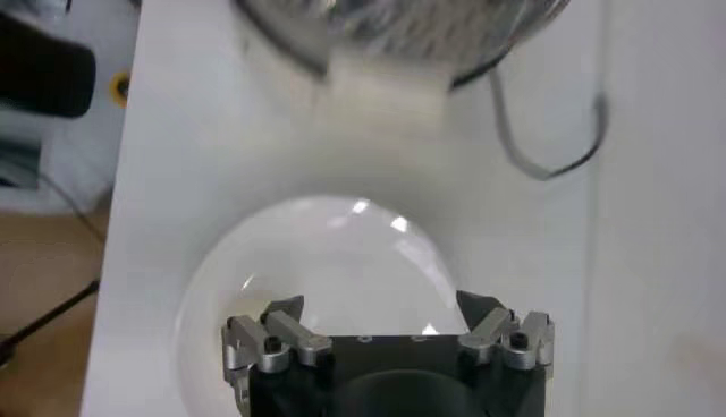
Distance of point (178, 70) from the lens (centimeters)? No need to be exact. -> about 41 centimeters
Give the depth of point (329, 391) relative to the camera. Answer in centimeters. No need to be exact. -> about 13 centimeters
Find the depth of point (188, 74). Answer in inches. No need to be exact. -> about 16 inches
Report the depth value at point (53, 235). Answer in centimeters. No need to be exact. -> about 100 centimeters
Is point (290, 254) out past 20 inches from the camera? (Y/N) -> N
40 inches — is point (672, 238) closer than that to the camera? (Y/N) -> Y
